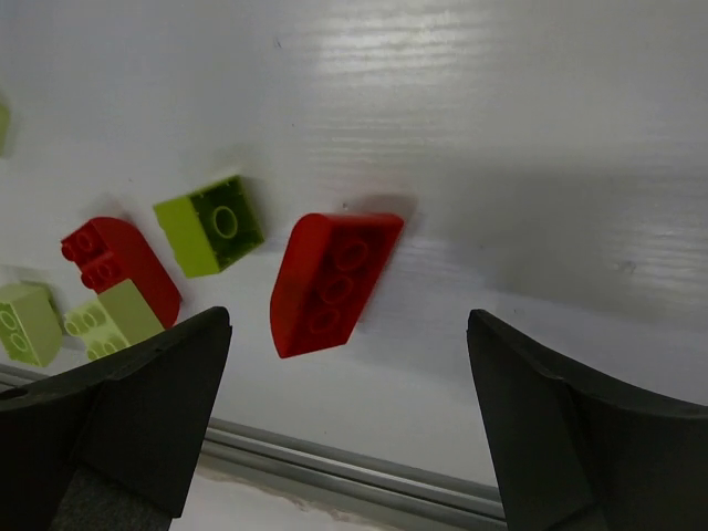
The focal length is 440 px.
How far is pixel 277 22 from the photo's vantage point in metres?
0.15

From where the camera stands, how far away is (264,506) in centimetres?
27.0

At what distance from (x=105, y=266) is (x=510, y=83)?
190 millimetres

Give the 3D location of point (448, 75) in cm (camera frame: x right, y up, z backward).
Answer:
(2.7, 5.9, -13.7)

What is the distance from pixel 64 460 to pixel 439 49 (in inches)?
5.43

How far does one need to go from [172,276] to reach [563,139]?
0.617 feet

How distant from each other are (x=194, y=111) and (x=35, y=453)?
5.73 inches

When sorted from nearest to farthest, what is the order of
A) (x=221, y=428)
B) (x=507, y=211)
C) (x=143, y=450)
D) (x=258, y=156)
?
(x=143, y=450)
(x=507, y=211)
(x=258, y=156)
(x=221, y=428)

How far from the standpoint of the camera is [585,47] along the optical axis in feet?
0.40

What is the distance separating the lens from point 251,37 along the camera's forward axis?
154 millimetres

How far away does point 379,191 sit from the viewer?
0.530 ft

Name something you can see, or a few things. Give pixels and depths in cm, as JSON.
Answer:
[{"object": "red brick", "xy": [332, 282], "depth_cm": 15.4}]

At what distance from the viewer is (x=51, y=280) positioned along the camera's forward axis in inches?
10.31

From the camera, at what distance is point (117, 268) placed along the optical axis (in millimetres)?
206

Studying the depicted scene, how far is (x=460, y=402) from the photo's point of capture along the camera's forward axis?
7.45 inches

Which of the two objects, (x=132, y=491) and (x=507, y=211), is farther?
(x=507, y=211)

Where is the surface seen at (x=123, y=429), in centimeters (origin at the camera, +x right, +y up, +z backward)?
(-4.7, -3.3, -8.5)
